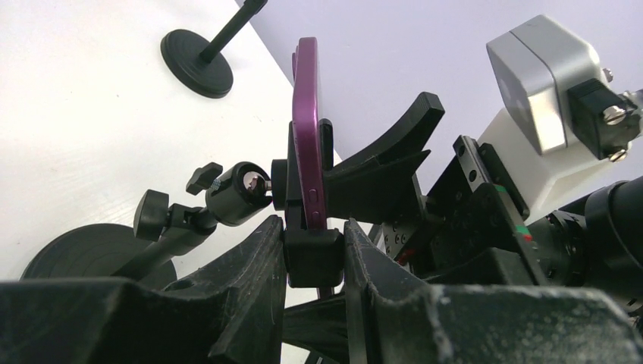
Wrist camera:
- Under 80 cm from the camera, the spot at [184, 136]? Yes or no?
- Yes
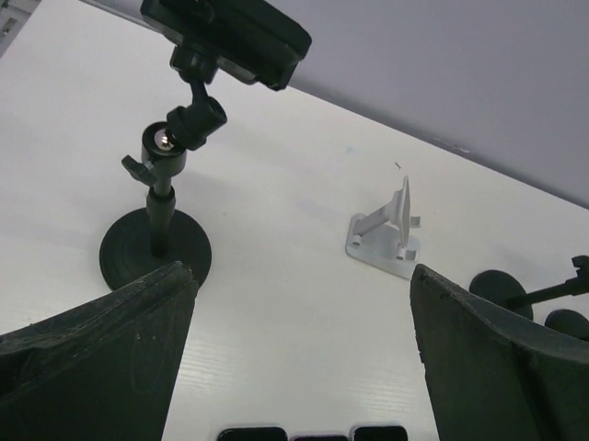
- Under 10 cm from the camera, the spot at [491, 347]? Yes or no?
- Yes
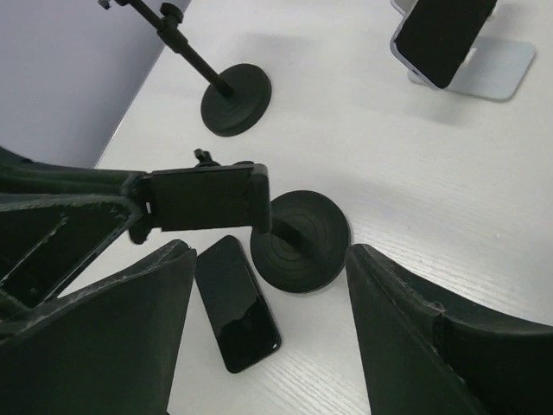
- Under 23 cm from the camera, the spot at [463, 211]? Yes or no?
- No
